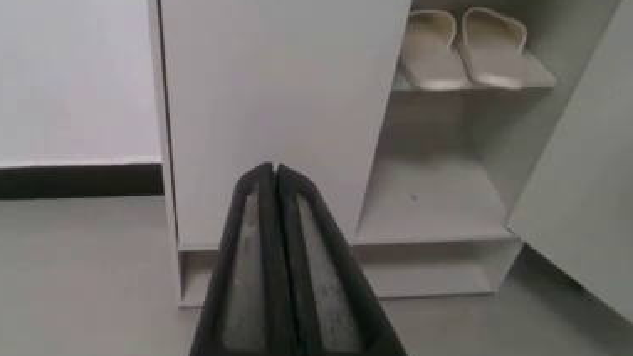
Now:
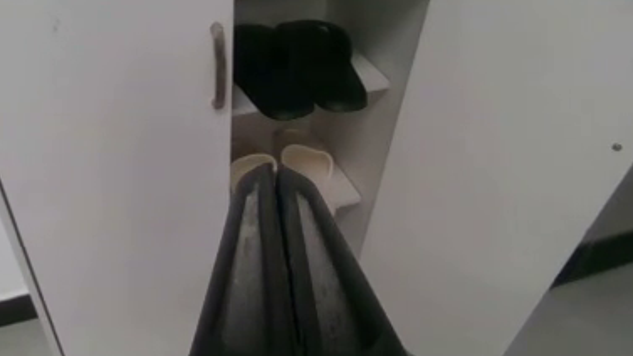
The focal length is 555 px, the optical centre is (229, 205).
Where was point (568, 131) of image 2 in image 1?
out of view
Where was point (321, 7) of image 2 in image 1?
out of view
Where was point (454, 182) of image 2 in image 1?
out of view
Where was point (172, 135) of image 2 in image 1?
out of view
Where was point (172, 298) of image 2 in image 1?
[313, 138]
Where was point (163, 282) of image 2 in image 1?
[309, 111]
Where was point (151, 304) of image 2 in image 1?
[288, 141]
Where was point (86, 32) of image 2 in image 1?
out of view
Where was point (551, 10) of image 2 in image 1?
out of view
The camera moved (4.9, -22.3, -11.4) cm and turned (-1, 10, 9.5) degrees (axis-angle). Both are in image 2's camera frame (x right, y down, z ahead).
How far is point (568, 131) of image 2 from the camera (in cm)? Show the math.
Match in image 1: out of view, so can't triangulate
Depth ≈ 55.7 cm
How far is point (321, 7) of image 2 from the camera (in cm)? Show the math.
Match in image 1: out of view, so can't triangulate
Depth ≈ 85.7 cm
